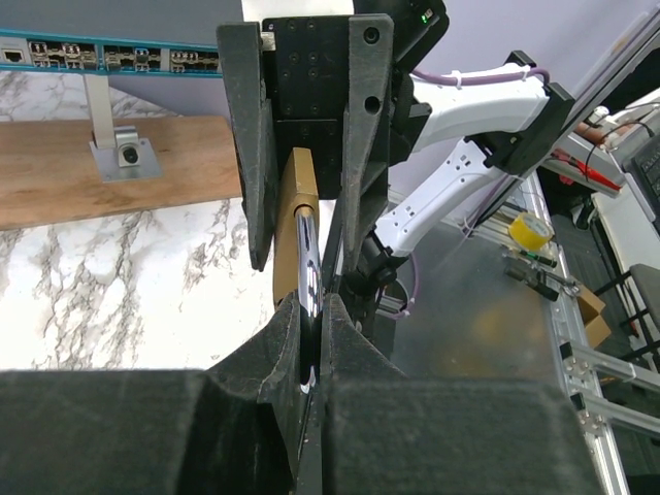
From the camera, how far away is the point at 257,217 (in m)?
0.184

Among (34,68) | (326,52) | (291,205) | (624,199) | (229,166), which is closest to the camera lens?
(291,205)

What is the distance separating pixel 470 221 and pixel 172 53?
0.719 metres

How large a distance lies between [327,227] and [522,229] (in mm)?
507

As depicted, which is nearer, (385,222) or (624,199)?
(385,222)

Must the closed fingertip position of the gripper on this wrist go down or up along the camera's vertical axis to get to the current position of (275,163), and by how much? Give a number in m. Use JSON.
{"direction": "up", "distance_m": 0.069}

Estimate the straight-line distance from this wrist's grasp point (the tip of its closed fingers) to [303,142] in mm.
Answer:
115

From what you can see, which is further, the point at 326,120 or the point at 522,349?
the point at 522,349

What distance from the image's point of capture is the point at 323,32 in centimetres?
20.2

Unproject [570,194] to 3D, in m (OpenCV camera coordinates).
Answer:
(0.950, -0.232, 1.598)

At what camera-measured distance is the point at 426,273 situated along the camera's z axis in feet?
2.737

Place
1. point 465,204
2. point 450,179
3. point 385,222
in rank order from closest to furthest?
point 450,179 → point 385,222 → point 465,204

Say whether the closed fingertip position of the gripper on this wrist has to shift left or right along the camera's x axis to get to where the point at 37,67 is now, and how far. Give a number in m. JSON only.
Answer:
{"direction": "left", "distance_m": 0.300}

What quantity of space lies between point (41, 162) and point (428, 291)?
72.1cm

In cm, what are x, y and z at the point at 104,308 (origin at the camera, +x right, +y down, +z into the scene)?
(-32.4, 8.0, 56.9)

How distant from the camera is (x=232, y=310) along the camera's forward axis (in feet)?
2.091

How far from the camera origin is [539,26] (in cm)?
65.1

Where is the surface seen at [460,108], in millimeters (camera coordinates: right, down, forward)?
(125, -140, 393)

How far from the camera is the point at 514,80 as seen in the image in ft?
1.414

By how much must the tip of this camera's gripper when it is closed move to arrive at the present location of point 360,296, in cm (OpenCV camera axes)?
(5.5, 5.9, 56.8)

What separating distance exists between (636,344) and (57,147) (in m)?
2.746

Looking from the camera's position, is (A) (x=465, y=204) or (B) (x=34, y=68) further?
(A) (x=465, y=204)

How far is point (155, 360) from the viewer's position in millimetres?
554

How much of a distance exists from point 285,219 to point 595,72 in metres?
0.737

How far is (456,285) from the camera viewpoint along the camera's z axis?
844mm

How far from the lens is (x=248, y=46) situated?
198mm

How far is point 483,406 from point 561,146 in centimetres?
90.8
